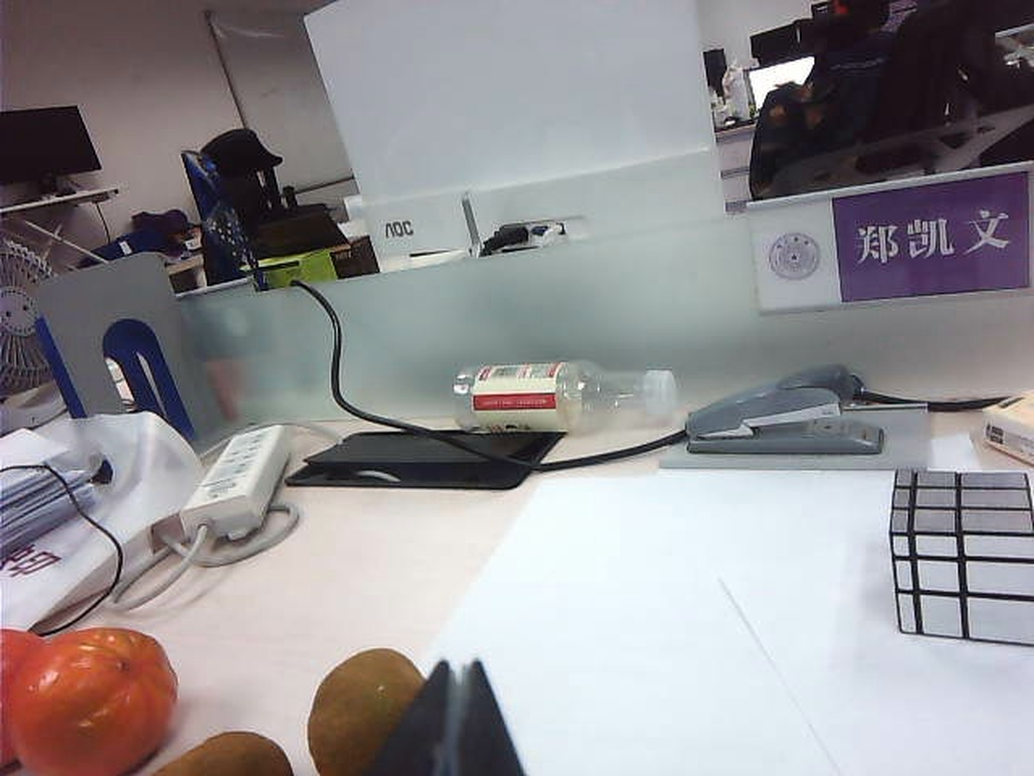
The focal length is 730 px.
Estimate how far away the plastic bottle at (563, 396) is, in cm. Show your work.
Actual size ≈ 20.5 cm
Endpoints: (454, 396), (676, 396)
Size in the image = 676 - 454 = 222 px
Distance from the camera = focal length × actual size / size in the image = 730 × 20.5 / 222 = 67.4 cm
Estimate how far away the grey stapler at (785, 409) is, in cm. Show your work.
Actual size ≈ 5.5 cm
Endpoints: (785, 377), (785, 453)
Size in the image = 453 - 377 = 76 px
Distance from the camera = focal length × actual size / size in the image = 730 × 5.5 / 76 = 52.8 cm
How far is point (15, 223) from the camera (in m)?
3.466
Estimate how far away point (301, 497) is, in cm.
68.7
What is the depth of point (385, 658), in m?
0.358
